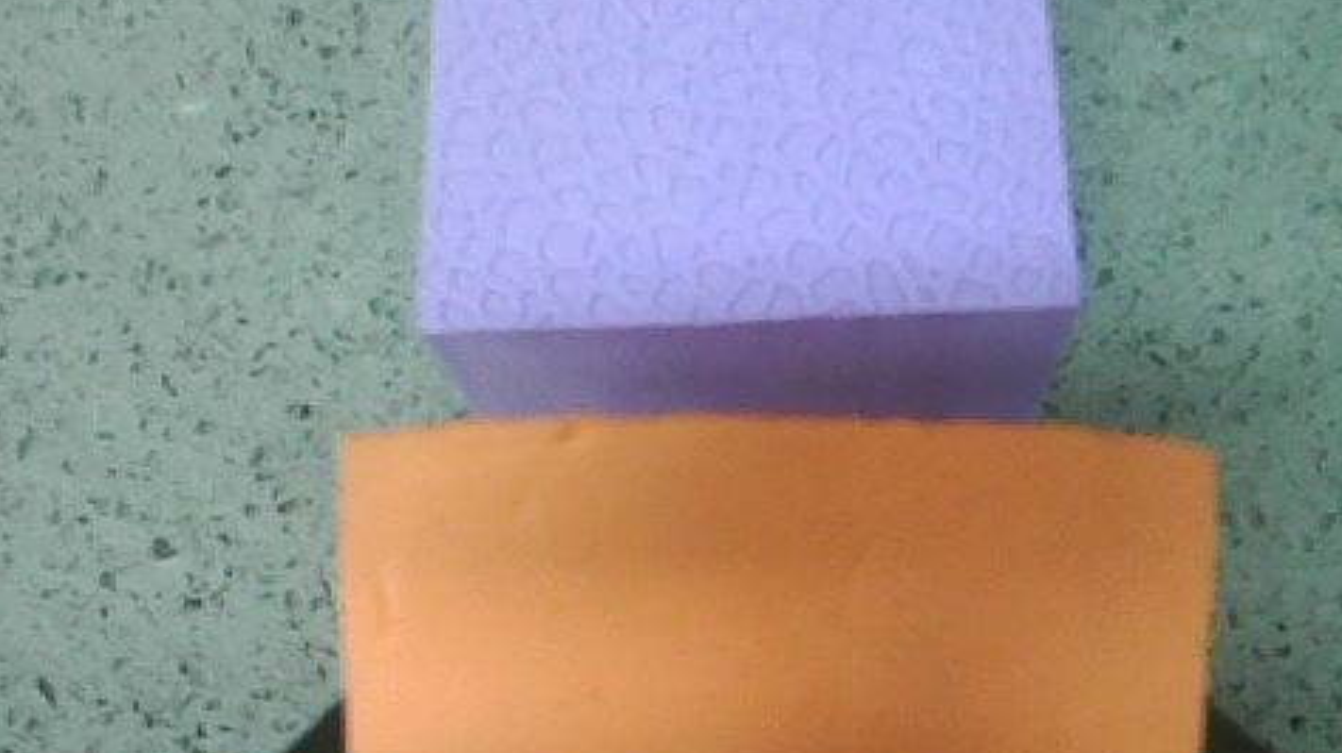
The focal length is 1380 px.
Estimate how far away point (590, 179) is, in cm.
13.0
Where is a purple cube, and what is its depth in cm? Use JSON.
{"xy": [746, 131], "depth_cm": 13.1}
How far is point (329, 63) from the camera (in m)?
0.207
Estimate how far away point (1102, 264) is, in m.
0.189
